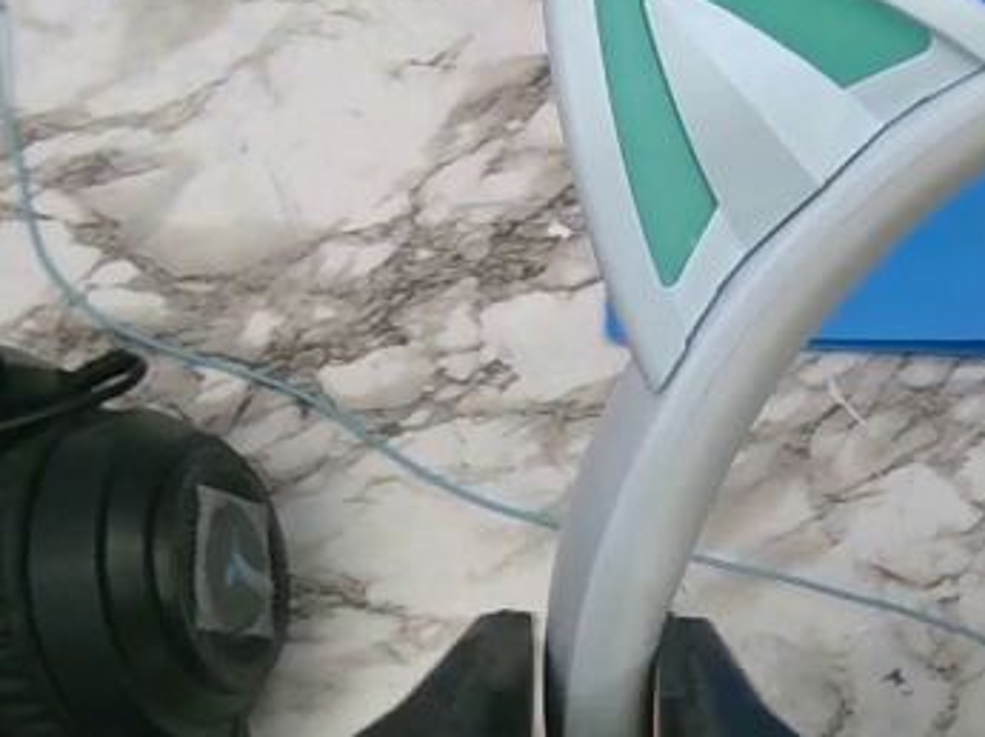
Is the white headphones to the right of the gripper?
yes
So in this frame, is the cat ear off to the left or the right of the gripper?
right
